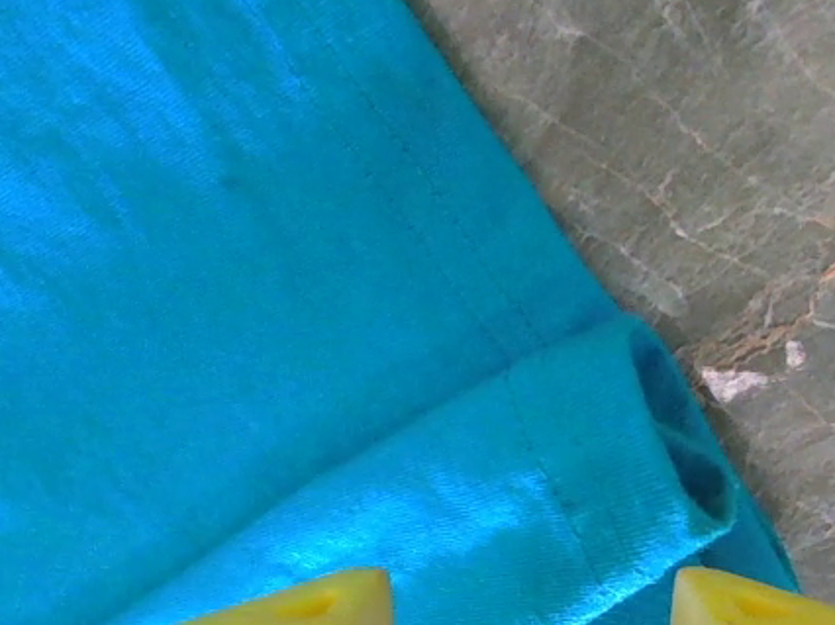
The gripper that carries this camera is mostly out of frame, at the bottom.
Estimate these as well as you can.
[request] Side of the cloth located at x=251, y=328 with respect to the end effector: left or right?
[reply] left
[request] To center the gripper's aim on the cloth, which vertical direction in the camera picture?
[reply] up
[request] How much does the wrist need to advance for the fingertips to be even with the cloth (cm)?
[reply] 4.5
